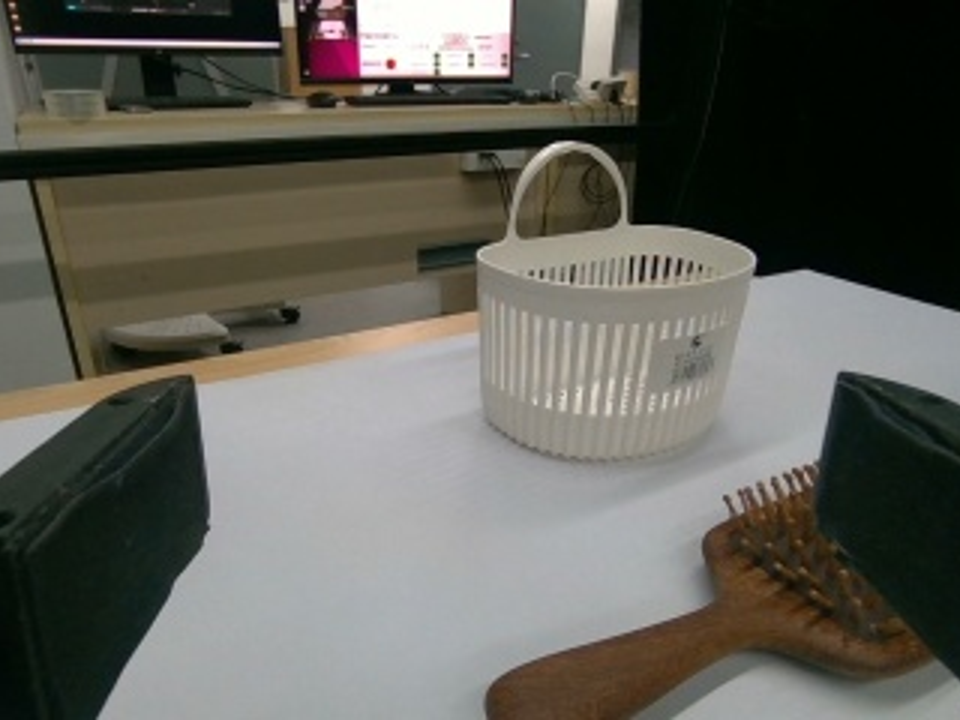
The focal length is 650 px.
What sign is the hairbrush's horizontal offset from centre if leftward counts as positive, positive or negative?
Negative
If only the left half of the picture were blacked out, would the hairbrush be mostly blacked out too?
No
